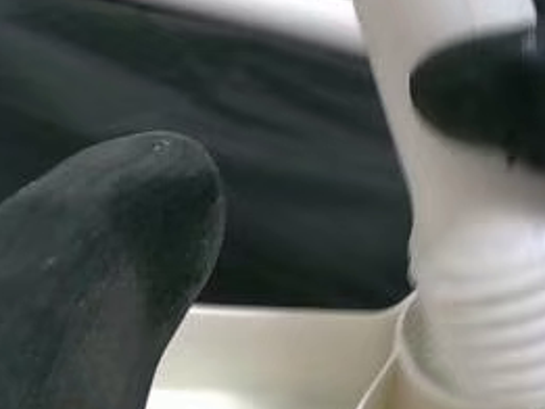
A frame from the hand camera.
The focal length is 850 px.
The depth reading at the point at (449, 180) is 0.190 meters.
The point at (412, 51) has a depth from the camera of 0.184 meters.
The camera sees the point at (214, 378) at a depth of 0.242 meters.
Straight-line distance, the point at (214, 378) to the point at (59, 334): 0.179 meters.
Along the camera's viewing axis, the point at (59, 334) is 0.067 meters out.
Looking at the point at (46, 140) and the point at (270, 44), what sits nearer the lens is the point at (46, 140).
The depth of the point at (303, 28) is 0.415 meters.
